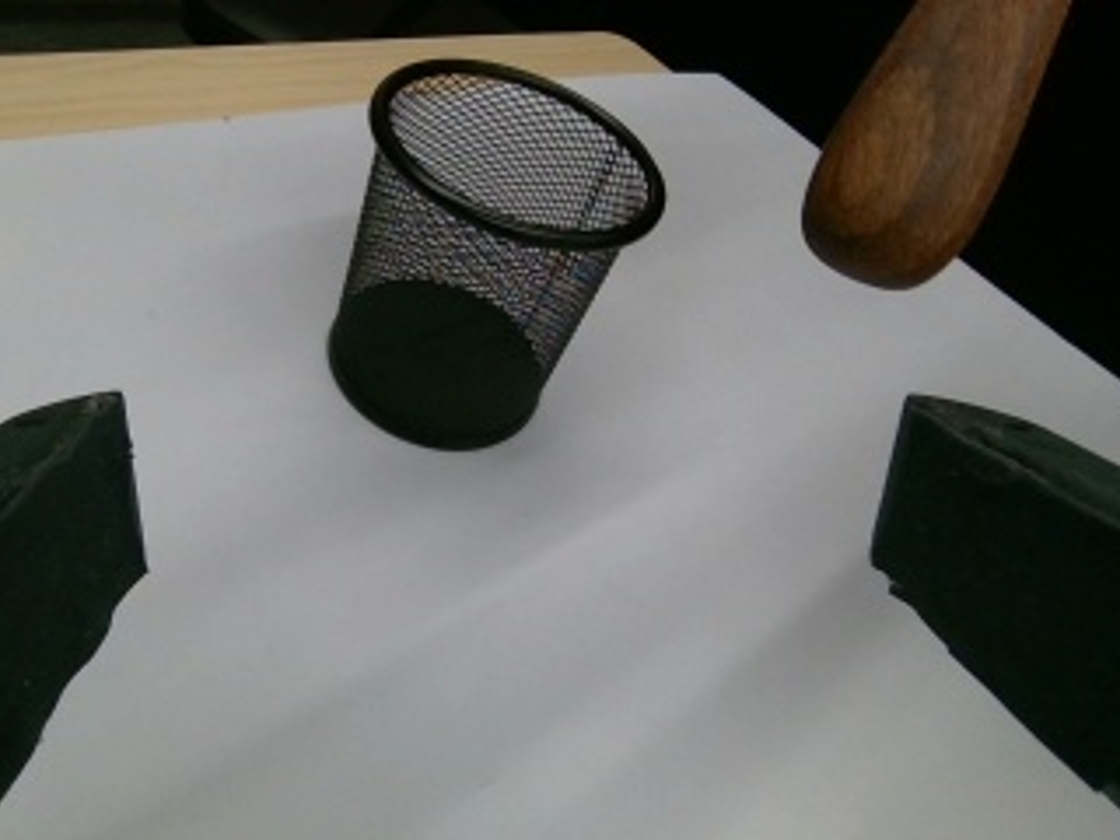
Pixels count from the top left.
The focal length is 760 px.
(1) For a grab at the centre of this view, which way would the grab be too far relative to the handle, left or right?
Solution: left
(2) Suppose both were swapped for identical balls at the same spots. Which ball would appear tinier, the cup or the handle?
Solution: the cup
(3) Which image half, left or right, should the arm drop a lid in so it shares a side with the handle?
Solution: right
